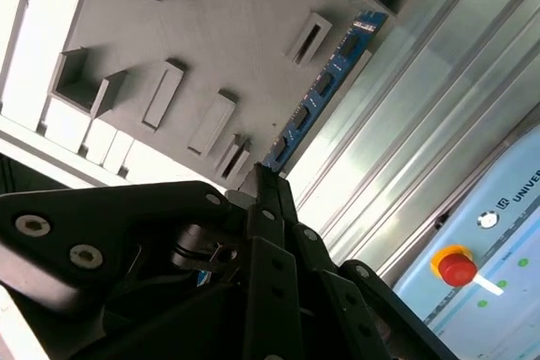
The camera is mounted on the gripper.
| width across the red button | 27 mm |
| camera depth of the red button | 320 mm |
